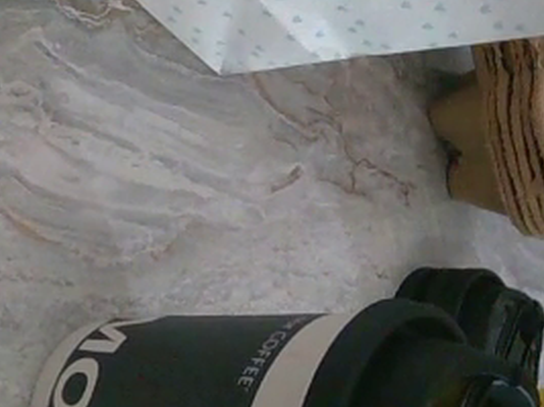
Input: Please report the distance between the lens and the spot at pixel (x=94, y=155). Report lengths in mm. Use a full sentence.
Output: From the lens, the spot at pixel (x=94, y=155) is about 268 mm away.
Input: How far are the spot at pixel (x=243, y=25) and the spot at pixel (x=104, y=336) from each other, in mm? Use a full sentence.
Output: The 3D distance between the spot at pixel (x=243, y=25) and the spot at pixel (x=104, y=336) comes to 114 mm.
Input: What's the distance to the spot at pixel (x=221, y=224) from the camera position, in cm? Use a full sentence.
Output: The camera is separated from the spot at pixel (x=221, y=224) by 32.0 cm.
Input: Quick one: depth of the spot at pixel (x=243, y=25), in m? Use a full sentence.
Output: The estimated depth of the spot at pixel (x=243, y=25) from the camera is 0.273 m.
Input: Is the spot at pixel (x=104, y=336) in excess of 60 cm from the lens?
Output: No.
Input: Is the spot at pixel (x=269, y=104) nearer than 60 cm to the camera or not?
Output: Yes.
